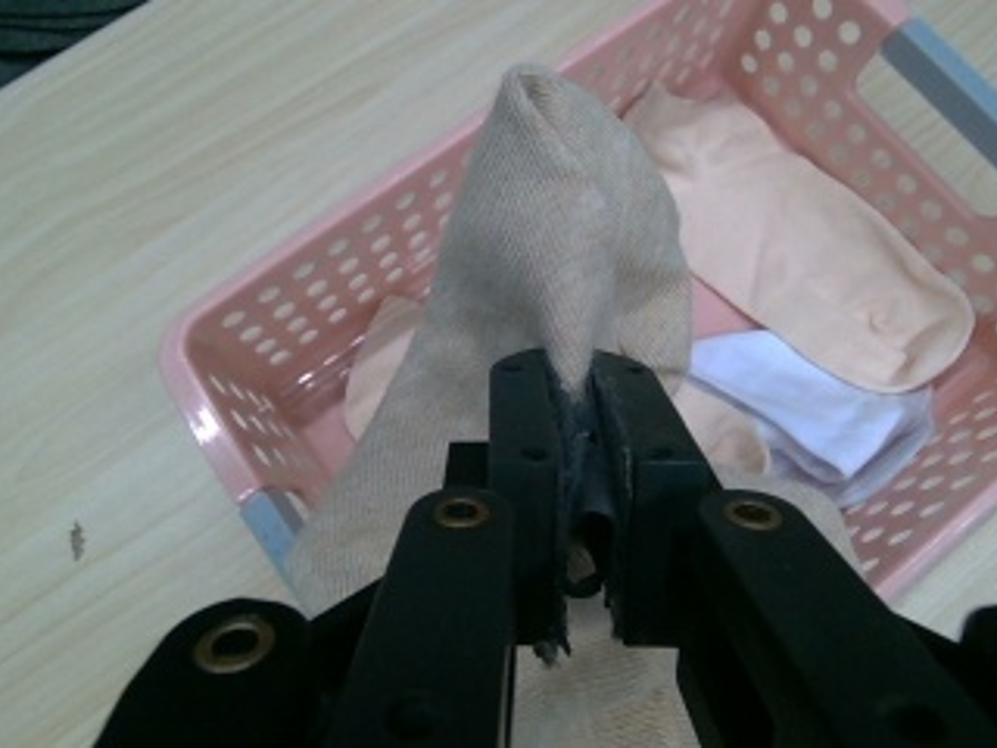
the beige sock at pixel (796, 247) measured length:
0.178 m.
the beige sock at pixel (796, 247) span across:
0.076 m.
